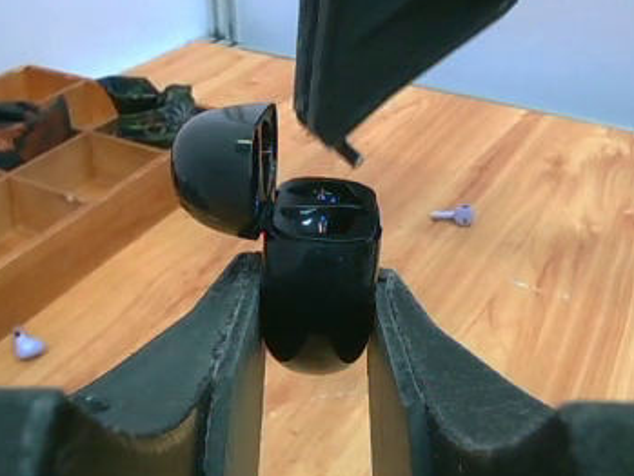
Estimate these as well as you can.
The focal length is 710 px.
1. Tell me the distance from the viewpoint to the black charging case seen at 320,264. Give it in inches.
4.5
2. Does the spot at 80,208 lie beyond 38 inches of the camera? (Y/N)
N
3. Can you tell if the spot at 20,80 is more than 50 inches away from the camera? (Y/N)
N
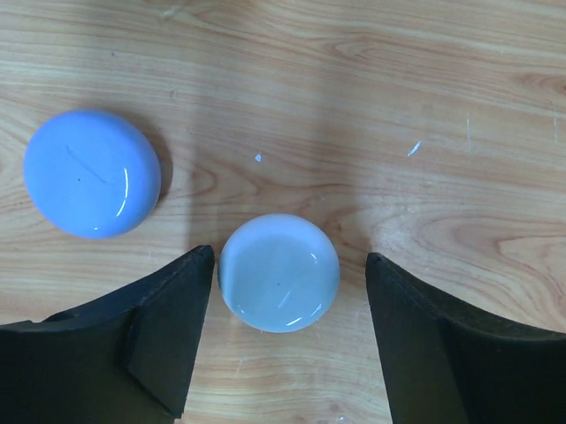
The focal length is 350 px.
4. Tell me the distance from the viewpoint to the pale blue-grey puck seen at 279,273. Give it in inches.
5.2
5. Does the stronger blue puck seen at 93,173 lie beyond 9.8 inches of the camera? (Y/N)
N
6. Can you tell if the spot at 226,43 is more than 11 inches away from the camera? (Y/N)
N
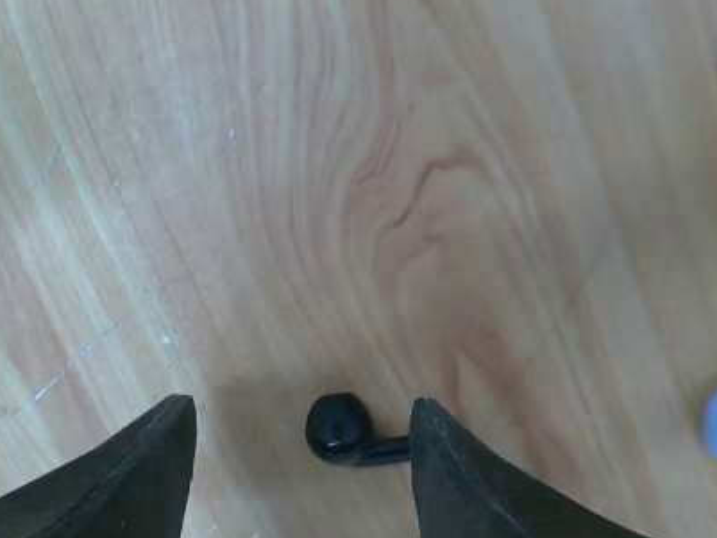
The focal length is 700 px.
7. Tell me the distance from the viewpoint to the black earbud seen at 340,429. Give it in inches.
6.2
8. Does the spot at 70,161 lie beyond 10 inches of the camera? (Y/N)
N
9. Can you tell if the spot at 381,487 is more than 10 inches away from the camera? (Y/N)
N
